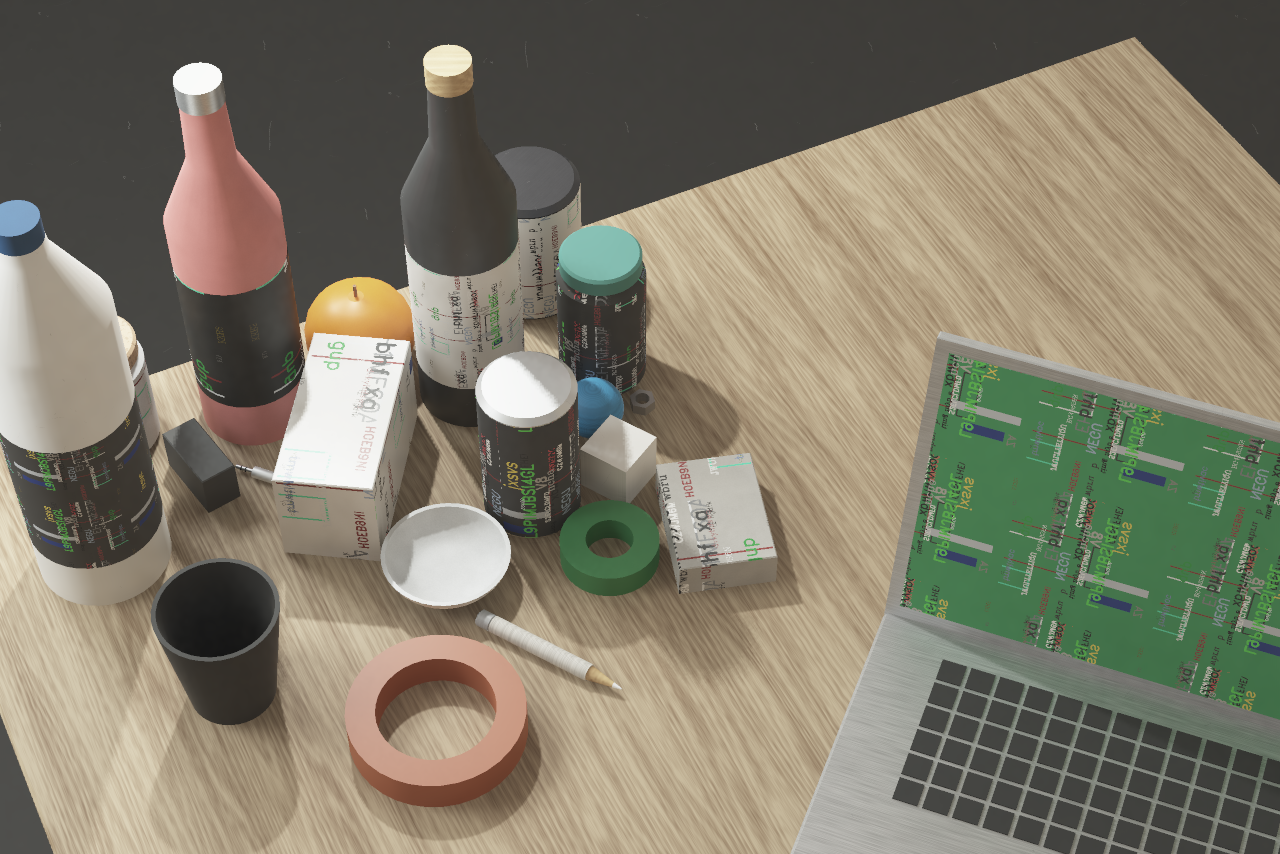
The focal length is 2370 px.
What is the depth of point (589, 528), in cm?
158.0
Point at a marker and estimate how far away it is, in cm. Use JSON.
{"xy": [542, 648], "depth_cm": 152.5}
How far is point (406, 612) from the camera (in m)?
1.558
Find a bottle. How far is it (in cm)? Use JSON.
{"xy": [73, 422], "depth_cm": 142.8}
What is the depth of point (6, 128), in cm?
300.7
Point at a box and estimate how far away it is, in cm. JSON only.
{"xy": [346, 447], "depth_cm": 155.1}
